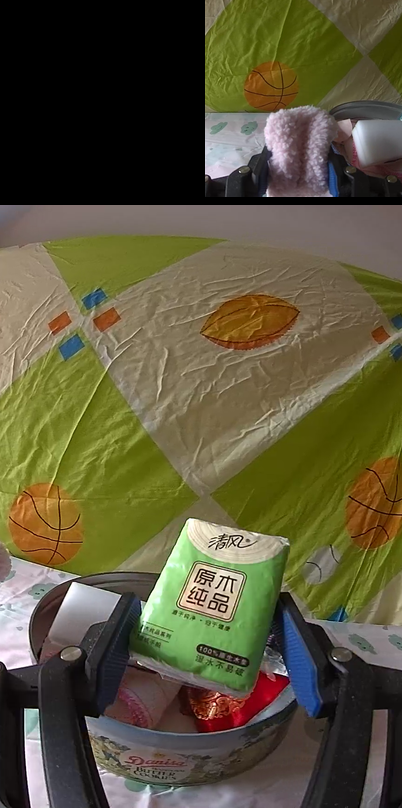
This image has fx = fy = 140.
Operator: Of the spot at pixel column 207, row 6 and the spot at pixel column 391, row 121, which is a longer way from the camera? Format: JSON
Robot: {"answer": "spot at pixel column 207, row 6"}
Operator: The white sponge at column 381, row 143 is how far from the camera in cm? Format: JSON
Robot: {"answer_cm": 14.5}
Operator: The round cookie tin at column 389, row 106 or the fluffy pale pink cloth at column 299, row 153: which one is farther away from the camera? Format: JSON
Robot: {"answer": "round cookie tin"}
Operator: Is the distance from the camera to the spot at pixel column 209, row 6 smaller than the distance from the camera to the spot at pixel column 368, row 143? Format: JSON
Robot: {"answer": false}
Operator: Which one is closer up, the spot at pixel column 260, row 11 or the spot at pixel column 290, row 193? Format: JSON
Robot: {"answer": "spot at pixel column 290, row 193"}
